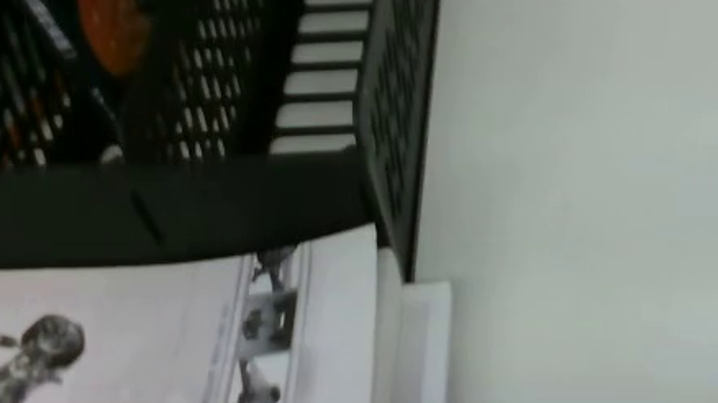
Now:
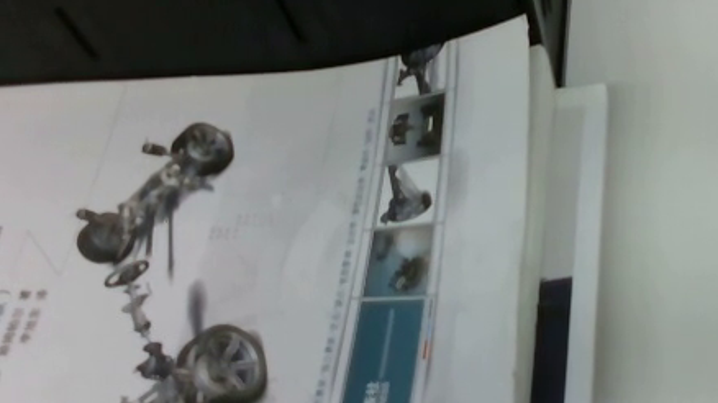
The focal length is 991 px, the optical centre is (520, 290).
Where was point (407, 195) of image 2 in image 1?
[256, 389]
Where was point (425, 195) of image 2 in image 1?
[274, 389]
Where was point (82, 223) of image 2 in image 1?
out of view
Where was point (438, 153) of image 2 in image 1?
[289, 348]
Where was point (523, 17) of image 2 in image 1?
[372, 225]
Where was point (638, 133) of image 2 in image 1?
[480, 325]
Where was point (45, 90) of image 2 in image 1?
out of view
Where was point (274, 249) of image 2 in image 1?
out of view
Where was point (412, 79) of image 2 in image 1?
[266, 277]
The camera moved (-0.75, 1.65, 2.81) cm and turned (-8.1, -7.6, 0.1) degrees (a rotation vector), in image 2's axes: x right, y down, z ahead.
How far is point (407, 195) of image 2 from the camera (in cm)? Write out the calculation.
Match in image 1: (256, 389)
Lens distortion: small
Without the rotation = (256, 389) rotated by (8.1, 7.6, -0.1) degrees = (394, 248)
Parallax in y = 248 − 195 = 53 px
Pixels from centre = 248 − 290 = -42 px
Depth = (focal length × move down − pixels from centre × move ahead) / parallax = (991 × 1.65 − (-42) × 2.81) / 53 = (1635.15 − (-118.02)) / 53 = 1753.17 / 53 = 33.1 cm
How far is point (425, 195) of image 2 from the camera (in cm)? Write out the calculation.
Match in image 1: (274, 389)
Lens distortion: small
Without the rotation = (274, 389) rotated by (8.1, 7.6, -0.1) degrees = (411, 248)
Parallax in y = 248 − 195 = 53 px
Pixels from centre = 248 − 290 = -42 px
Depth = (focal length × move down − pixels from centre × move ahead) / parallax = (991 × 1.65 − (-42) × 2.81) / 53 = (1635.15 − (-118.02)) / 53 = 1753.17 / 53 = 33.1 cm
